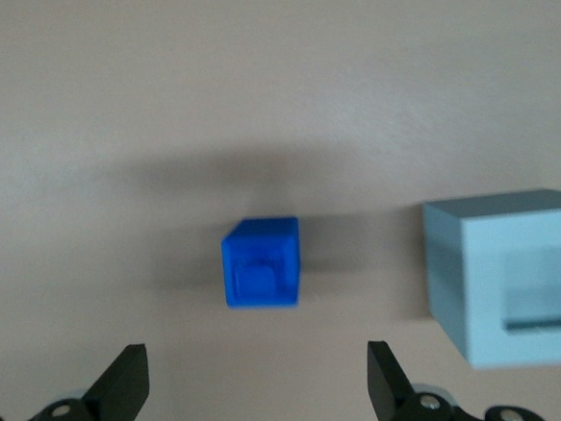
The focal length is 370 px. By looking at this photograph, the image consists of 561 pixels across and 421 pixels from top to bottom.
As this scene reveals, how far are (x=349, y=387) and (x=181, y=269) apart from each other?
0.17 m

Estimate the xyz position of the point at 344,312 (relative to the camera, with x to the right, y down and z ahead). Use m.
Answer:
(0.052, 0.082, 0.295)

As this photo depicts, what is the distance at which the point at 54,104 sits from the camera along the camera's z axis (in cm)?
29.8

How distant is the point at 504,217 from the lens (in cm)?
20.1

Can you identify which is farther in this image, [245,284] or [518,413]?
[245,284]

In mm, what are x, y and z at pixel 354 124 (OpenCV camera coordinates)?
(56, -65, 278)

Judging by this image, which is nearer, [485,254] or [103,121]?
[485,254]

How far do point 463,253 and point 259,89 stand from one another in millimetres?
182

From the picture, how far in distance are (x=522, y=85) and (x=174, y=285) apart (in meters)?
0.31

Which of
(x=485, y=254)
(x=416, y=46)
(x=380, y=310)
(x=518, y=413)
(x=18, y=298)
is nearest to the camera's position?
(x=518, y=413)

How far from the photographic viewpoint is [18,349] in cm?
32.7

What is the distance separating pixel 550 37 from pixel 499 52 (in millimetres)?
35

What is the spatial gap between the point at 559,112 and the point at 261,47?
223 mm

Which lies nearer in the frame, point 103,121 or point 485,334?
point 485,334

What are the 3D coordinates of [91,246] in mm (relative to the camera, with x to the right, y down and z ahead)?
(-157, 30, 309)

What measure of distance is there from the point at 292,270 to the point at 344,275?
7.6 centimetres

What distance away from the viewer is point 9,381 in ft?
1.09

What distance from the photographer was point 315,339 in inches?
11.82

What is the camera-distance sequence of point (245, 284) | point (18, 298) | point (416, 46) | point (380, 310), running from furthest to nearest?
point (18, 298) → point (380, 310) → point (416, 46) → point (245, 284)

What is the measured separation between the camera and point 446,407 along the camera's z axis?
92 millimetres

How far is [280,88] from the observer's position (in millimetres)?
280

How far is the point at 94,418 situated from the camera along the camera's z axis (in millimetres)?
103

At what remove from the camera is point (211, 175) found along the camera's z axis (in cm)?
29.3
